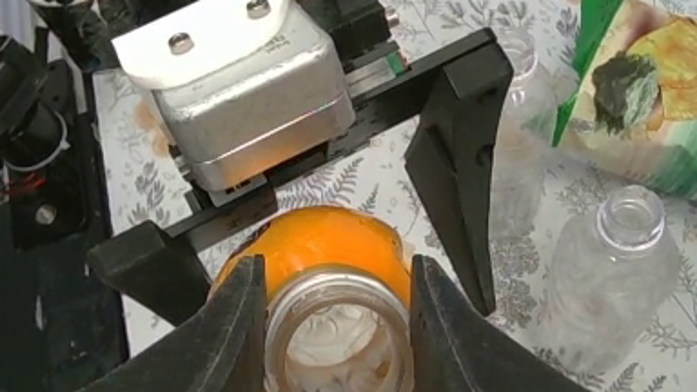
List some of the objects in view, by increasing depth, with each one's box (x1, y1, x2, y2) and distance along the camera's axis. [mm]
clear plastic bottle: [541, 185, 681, 374], 362 mm
clear plastic bottle: [488, 31, 557, 240], 429 mm

